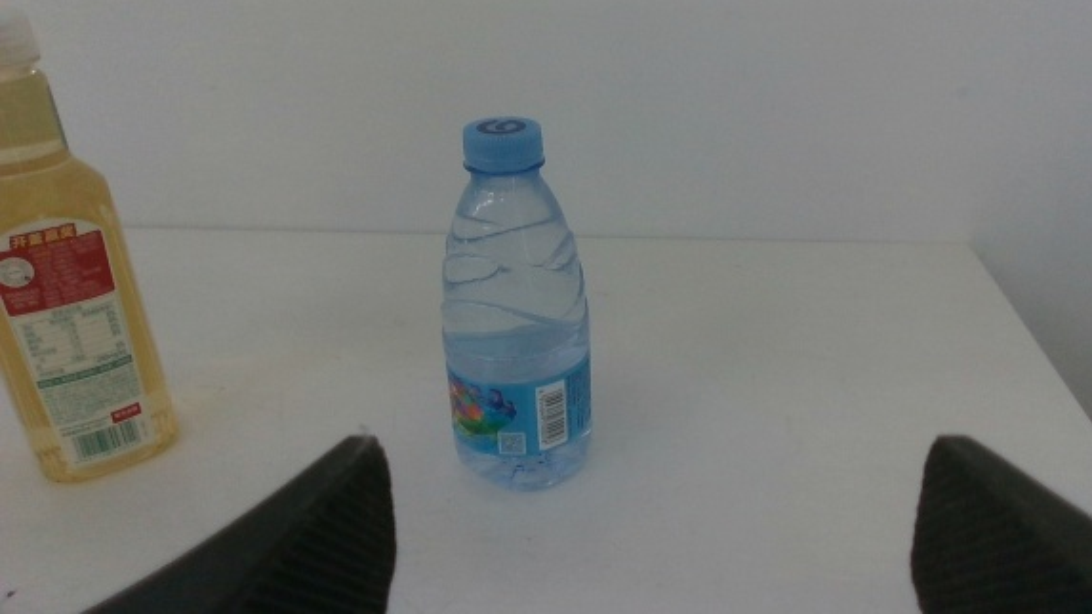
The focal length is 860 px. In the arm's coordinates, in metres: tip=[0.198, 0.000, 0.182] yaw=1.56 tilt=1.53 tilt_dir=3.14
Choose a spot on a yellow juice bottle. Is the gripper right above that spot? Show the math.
Yellow juice bottle: pixel (65, 309)
Going straight down, the gripper lands: below the image
Error right in the image: about -0.241 m
Error up in the image: about 0.232 m
Image right, in the arm's axes = (cos(yaw), sin(yaw)) = (cos(1.56), sin(1.56)) = (0.011, 1.000)
Image up, in the arm's axes = (-sin(yaw), cos(yaw)) = (-1.000, 0.011)
Move = error right * image right + error up * image up = -0.241 * (0.011, 1.000) + 0.232 * (-1.000, 0.011) = (-0.235, -0.238) m
Target = tip + move = (0.198, 0.000) + (-0.235, -0.238) = (-0.037, -0.238) m
Length of the move = sqrt((-0.235)^2 + (-0.238)^2) = 0.334 m
Lined up (within 0.02 m)? 0.334 >= 0.02, so no
